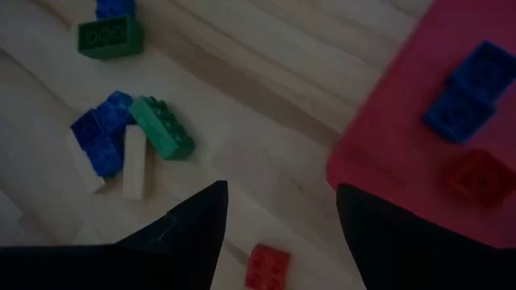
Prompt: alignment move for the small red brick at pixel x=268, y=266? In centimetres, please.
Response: left: 0.4 cm, down: 11.5 cm

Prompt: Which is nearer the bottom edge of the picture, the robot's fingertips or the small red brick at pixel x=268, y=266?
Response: the small red brick at pixel x=268, y=266

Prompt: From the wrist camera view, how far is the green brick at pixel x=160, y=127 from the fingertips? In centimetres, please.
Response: about 16.4 cm

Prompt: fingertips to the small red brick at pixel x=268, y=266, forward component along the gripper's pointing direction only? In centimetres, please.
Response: about 7.3 cm

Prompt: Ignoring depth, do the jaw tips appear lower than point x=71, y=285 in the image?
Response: no

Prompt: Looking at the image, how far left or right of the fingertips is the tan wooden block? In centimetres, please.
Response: left: 13.6 cm

